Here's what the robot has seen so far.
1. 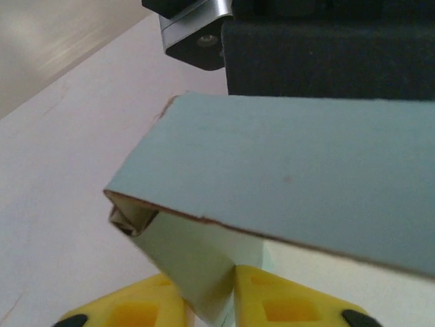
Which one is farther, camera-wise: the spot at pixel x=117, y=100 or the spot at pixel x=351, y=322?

spot at pixel x=117, y=100

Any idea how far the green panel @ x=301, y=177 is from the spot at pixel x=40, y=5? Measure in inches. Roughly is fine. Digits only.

20

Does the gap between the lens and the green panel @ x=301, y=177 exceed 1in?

Yes

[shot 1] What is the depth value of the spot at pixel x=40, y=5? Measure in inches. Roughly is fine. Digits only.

17

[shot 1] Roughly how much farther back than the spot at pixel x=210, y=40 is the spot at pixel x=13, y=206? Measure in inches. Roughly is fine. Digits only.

5

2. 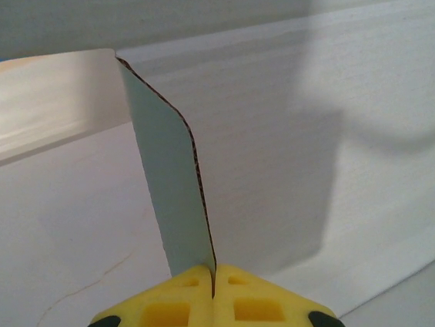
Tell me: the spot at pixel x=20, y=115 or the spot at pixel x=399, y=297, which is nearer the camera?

spot at pixel x=399, y=297

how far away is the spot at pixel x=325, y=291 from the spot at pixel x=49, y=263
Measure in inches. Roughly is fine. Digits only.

9

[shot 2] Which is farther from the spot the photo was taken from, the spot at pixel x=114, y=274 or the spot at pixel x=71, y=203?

spot at pixel x=71, y=203

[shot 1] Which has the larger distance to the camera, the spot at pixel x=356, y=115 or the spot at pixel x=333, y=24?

spot at pixel x=333, y=24

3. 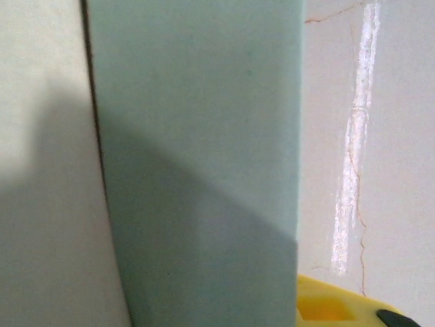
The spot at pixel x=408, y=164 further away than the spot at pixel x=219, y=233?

Yes

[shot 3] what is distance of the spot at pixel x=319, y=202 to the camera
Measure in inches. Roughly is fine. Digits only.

7

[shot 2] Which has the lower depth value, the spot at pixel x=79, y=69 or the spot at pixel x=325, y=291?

spot at pixel x=325, y=291

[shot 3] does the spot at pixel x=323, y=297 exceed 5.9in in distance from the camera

No

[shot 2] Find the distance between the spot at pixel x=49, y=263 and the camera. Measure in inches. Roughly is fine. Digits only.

10

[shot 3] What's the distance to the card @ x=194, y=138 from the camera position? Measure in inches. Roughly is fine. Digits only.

2

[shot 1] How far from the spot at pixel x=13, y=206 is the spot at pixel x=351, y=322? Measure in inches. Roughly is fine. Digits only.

12

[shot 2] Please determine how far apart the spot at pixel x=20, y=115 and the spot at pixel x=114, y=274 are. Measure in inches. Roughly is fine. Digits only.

13

